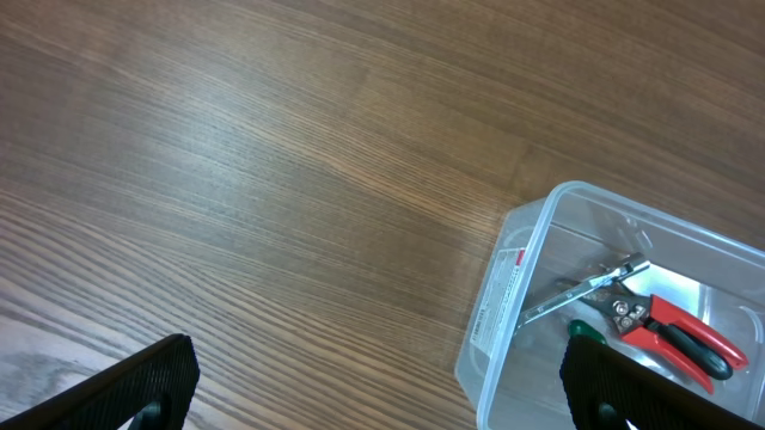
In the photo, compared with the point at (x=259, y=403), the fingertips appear higher.
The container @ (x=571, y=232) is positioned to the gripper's right.
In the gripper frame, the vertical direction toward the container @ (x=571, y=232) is down.
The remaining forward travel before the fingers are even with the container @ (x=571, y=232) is 9.7 in.
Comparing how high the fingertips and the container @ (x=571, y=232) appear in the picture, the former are lower.
